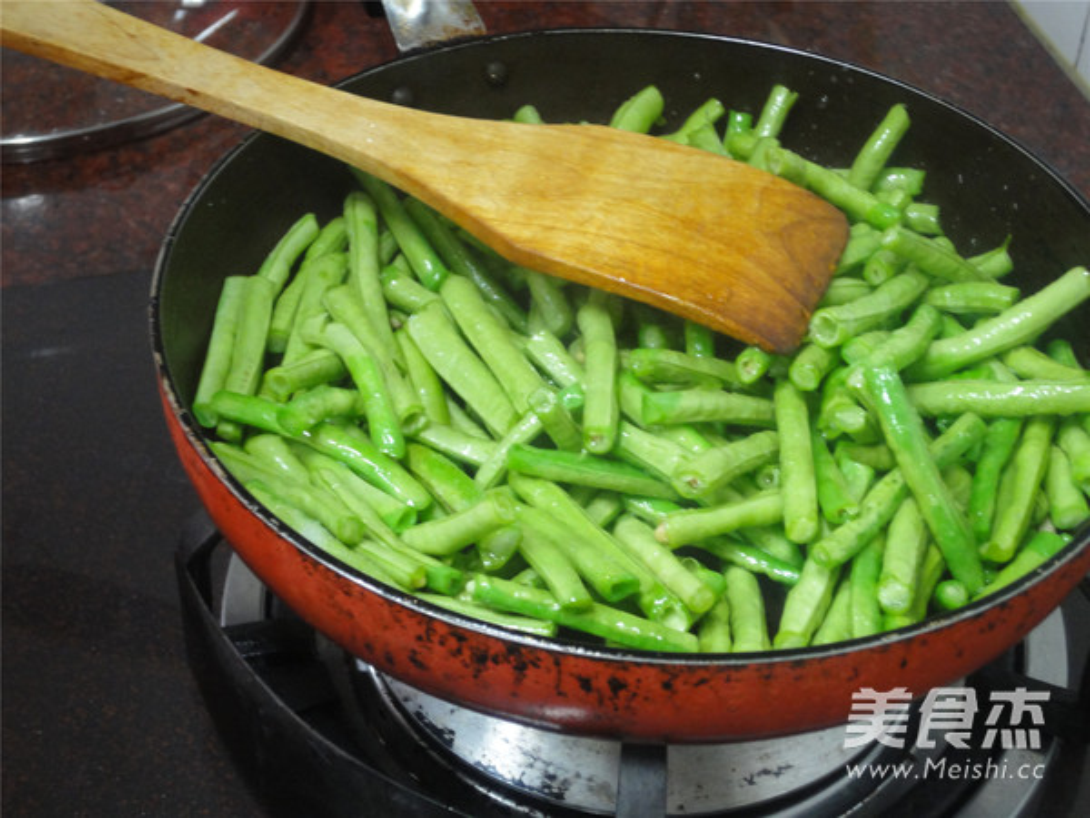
- How far off is the green bean seen at (582, 618) from whoever took this picture, in mm? A rough figure will do.
- roughly 477 mm
- In this photo, does the spot at pixel (802, 408) lie less than 300 mm from the point the shot was taken from?
- no
- What's the depth to the spot at pixel (714, 231), in mm? A rough figure will do.
- roughly 545 mm
- is the camera less than 790 mm away from the spot at pixel (49, 33)
- yes
- Let me know the depth of the spot at pixel (567, 371). Report lengths in mm. A rough figure will do.
- roughly 536 mm
